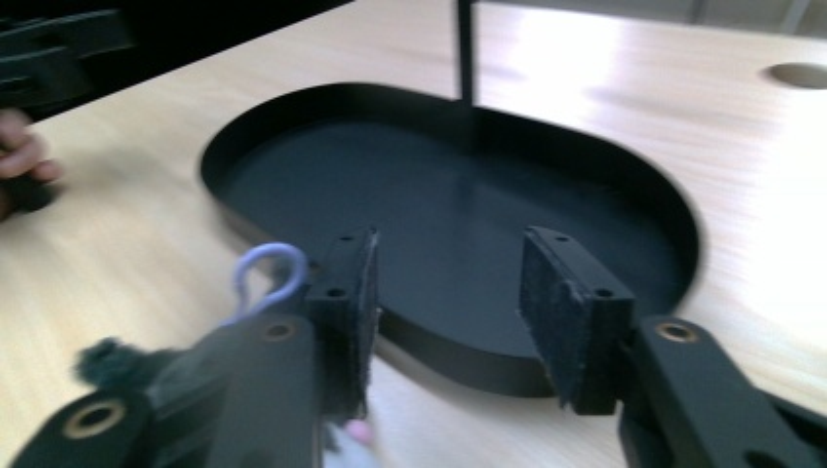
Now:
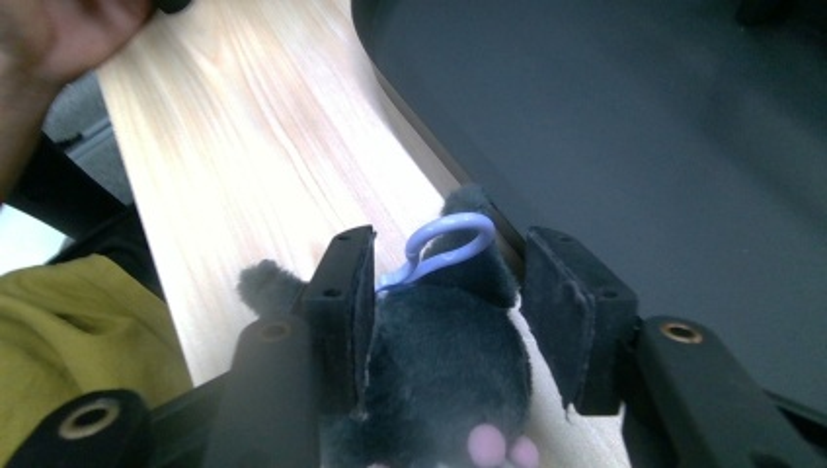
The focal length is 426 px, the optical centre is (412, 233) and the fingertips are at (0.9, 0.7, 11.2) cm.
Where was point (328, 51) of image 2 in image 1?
[182, 213]
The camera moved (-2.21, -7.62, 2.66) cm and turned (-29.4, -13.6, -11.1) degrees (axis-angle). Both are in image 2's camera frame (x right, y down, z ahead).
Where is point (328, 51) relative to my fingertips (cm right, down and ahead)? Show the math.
In image 1: (182, 213)
Lens distortion: small
Without the rotation = (182, 213) rotated by (29.4, 13.6, 11.1) degrees = (301, -61)
Parallax in y = -61 - 51 = -112 px
Pixels from centre = -61 - 233 = -294 px
Depth = (focal length · move down - pixels from centre · move ahead) / parallax = (426 · (-7.62) - (-294) · 2.66) / (-112) = (-3246.12 - (-782.04)) / (-112) = -2464.08 / (-112) = 22.0 cm
Right of the camera = (x - centre x) · depth / focal length = (328 - 412) · 22.0 / 426 = -4.3 cm
Down from the camera = (y - centre y) · depth / focal length = (51 - 233) · 22.0 / 426 = -9.4 cm
Offset = (right, down, depth) - fingertips = (-4.3, -9.4, 22.0) - (0.9, 0.7, 11.2) = (-5.2, -10.1, 10.8) cm
Between the fingers? no
